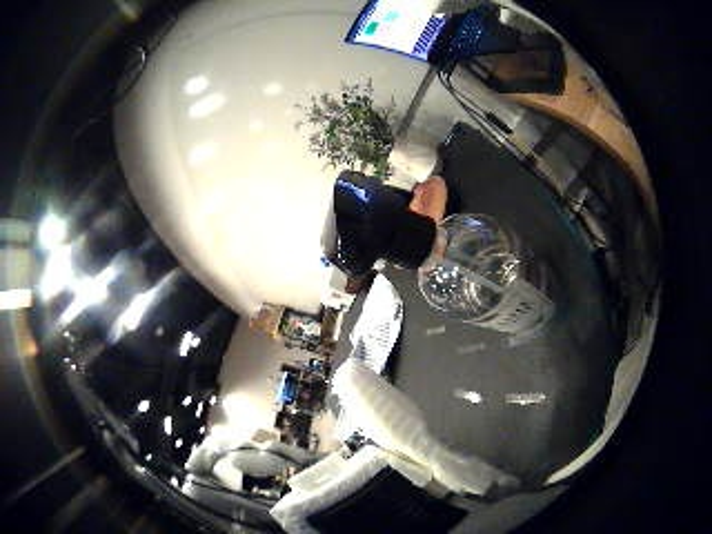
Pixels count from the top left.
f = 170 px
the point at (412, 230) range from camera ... 7.5 cm.
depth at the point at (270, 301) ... 272.7 cm.
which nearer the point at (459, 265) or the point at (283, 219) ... The point at (459, 265).
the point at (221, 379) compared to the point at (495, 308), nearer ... The point at (495, 308).
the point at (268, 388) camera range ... 425.4 cm.
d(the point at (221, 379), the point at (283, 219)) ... 656.7 cm.
